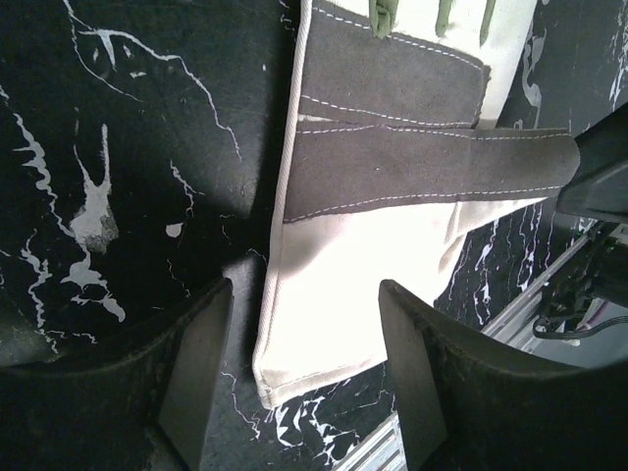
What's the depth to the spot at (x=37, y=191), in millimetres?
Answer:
106 millimetres
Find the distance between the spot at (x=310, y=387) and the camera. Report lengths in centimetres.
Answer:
18.2 centimetres
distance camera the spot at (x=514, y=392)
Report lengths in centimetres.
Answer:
5.0 centimetres
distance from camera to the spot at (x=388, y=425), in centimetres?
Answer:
26.9 centimetres
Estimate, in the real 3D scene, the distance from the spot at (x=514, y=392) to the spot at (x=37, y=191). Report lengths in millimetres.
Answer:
121 millimetres
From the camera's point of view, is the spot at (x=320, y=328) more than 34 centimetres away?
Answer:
No
